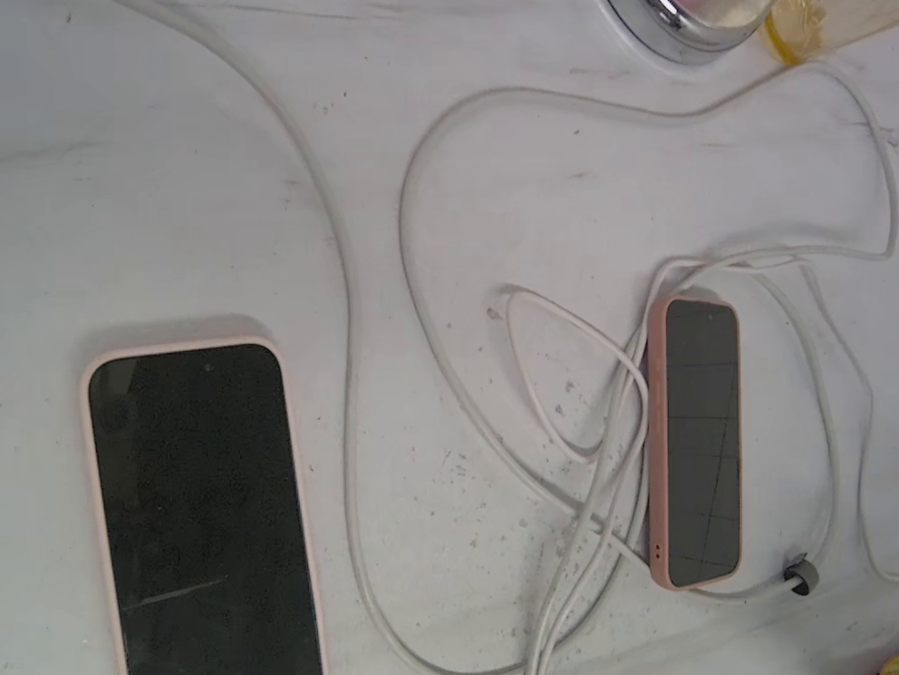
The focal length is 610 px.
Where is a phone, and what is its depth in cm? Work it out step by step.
Pixel: (198, 489)
Edges: (108, 574), (309, 546)
Size in pixels = sqrt((309 - 108)^2 + (574 - 546)^2) = 203 px
Physical size ≈ 7.6 cm
Distance = focal length * physical size / size in pixels = 610 * 7.6 / 203 = 22.8 cm
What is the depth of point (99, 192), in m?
0.22
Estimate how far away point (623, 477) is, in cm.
32.2
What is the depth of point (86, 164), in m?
0.22
